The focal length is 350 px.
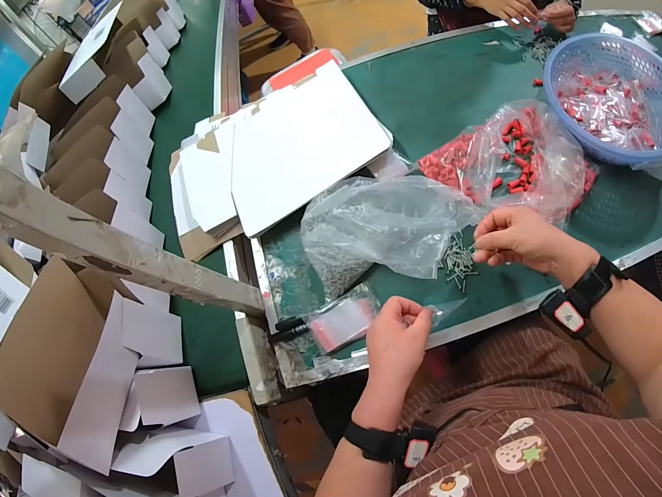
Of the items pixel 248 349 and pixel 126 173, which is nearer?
pixel 248 349

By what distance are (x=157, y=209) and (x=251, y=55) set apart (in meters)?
1.618

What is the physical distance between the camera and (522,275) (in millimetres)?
456

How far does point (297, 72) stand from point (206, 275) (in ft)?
2.764

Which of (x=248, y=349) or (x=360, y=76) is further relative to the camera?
(x=360, y=76)

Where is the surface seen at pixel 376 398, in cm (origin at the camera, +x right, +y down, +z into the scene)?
(4.5, 16.3, 34.8)

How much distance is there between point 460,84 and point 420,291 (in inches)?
16.08

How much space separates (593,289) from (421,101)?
458mm

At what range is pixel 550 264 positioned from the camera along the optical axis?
0.355m

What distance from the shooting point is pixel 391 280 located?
51.5 cm

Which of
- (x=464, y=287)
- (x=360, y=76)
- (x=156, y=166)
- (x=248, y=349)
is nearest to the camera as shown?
(x=464, y=287)

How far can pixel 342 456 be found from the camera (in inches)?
12.92

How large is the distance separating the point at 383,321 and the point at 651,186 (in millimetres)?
545

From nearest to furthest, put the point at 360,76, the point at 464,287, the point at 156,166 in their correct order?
the point at 464,287 → the point at 360,76 → the point at 156,166

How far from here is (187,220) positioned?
2.164 feet

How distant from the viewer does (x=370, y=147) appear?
537mm

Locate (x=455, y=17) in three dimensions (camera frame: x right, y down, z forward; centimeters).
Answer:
(30.2, -63.1, 73.3)

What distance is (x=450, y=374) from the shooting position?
521 millimetres

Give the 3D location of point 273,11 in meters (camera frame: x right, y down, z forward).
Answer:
(-0.355, -1.194, 1.446)

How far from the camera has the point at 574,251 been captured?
0.325 metres

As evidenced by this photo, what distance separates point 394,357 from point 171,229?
1.781 feet

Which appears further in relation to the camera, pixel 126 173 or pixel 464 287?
pixel 126 173

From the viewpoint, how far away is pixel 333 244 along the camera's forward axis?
20.33 inches
